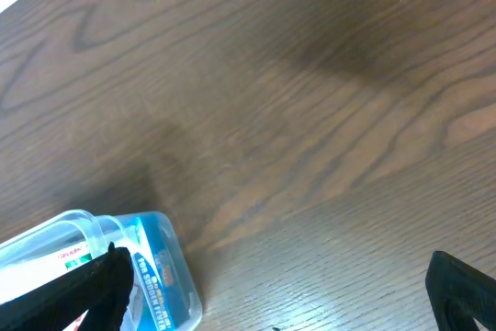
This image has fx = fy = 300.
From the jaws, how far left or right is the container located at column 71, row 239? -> 6.1 inches to the left
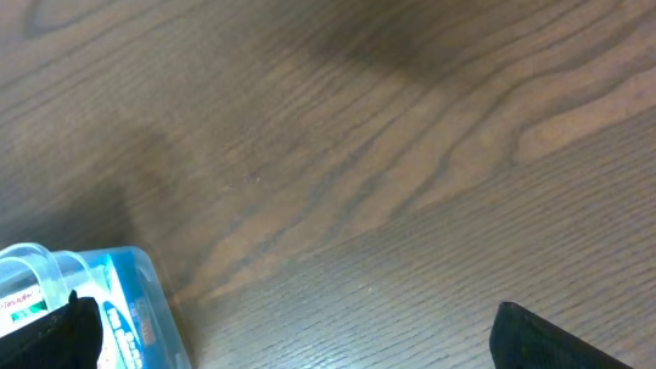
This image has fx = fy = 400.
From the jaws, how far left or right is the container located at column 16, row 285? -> 6.1 inches to the left
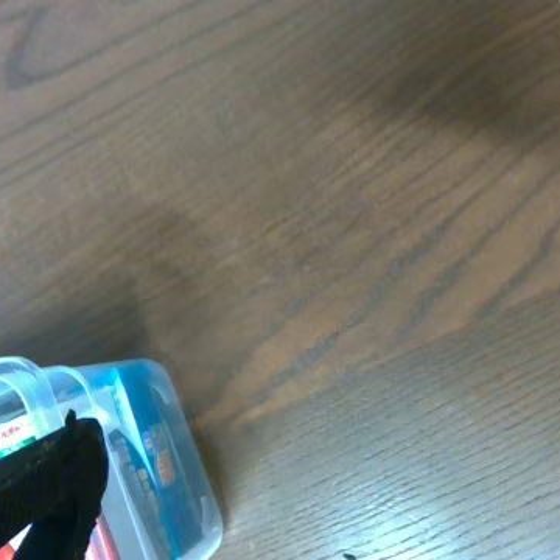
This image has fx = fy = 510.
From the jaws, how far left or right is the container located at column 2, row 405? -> 6.1 inches to the left
